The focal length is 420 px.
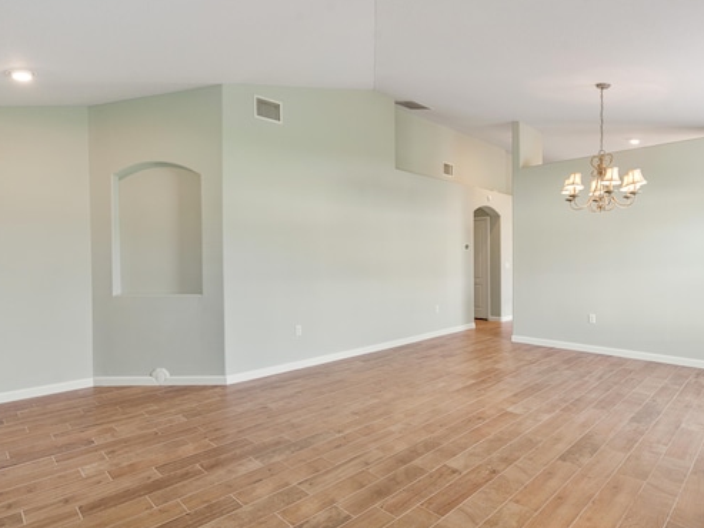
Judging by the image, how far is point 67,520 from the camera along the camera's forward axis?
213cm

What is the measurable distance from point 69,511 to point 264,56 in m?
3.57

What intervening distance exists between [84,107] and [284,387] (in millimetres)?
3544

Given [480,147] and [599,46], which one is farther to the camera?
[480,147]

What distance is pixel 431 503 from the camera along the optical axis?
2.16 meters

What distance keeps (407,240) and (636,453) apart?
160 inches

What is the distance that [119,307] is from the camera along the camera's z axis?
14.6 ft

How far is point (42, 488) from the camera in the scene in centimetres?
245

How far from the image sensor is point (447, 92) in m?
5.03

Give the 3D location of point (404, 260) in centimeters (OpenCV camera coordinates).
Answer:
(79, -5, 620)

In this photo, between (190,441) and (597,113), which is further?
(597,113)

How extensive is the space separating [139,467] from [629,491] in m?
2.88

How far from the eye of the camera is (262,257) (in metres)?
4.62

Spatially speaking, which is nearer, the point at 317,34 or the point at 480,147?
the point at 317,34

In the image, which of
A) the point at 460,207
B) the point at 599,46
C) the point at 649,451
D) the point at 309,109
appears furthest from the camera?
the point at 460,207

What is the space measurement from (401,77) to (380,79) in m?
0.26

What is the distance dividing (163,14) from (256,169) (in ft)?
5.82

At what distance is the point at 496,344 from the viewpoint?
6.07 m

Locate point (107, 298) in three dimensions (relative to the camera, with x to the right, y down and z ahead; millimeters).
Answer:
(-2528, 368, 4477)

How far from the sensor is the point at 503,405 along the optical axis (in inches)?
140

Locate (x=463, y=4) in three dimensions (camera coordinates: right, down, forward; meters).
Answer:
(0.79, -1.82, 2.96)

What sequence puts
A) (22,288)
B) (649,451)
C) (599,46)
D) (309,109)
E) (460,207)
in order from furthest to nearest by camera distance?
(460,207), (309,109), (22,288), (599,46), (649,451)

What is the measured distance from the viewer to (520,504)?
213cm
